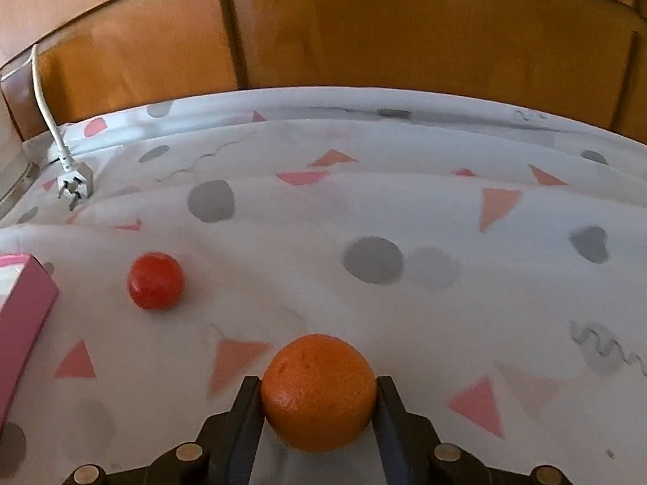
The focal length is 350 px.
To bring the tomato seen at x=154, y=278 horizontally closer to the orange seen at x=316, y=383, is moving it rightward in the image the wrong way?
no
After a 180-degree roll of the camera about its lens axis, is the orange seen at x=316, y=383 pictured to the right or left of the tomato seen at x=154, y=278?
left
